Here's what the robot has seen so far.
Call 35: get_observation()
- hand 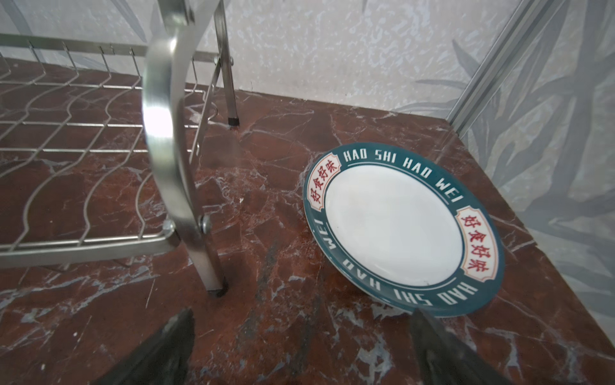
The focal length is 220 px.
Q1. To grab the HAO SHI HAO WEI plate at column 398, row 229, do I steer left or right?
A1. right

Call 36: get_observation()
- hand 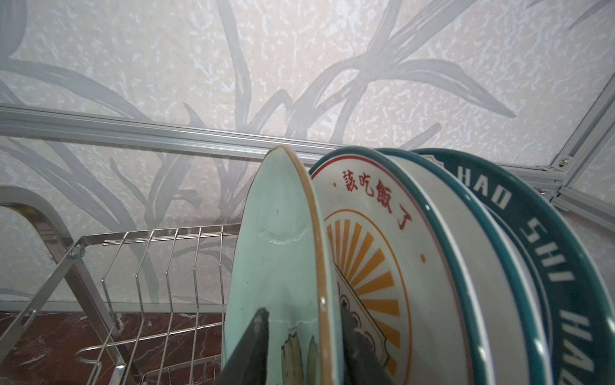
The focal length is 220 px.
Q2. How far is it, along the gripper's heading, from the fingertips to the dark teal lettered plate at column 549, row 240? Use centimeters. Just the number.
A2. 2.0

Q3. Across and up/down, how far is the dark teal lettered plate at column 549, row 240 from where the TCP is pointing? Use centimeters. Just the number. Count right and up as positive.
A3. 12.1, 2.3

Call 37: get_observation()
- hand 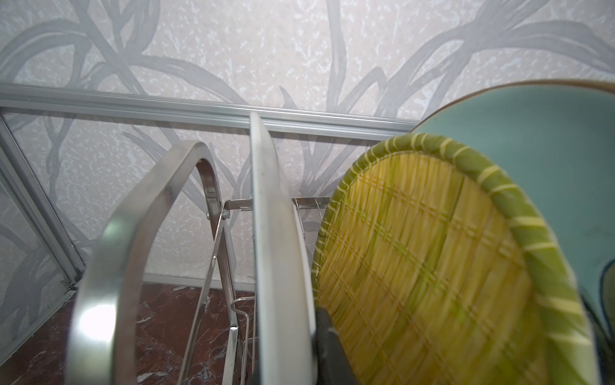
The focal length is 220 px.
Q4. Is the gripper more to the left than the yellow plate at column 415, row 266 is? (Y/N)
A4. Y

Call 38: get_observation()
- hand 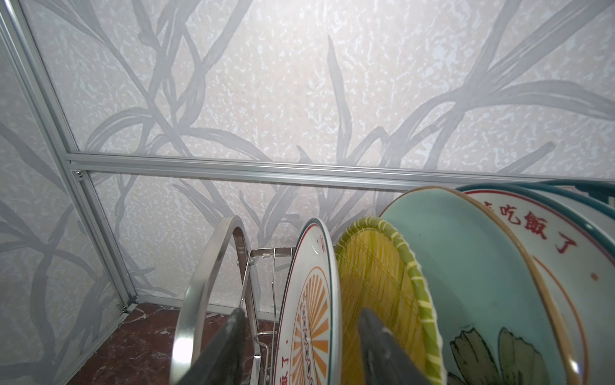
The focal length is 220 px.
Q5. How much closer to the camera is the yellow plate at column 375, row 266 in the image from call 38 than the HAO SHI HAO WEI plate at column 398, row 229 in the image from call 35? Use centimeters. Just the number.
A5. 5.1

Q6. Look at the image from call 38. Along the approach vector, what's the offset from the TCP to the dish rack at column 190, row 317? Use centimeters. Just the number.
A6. 2.3

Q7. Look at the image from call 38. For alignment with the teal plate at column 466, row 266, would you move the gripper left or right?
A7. right

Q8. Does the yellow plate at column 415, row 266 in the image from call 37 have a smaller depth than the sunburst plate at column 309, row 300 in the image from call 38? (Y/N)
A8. Y

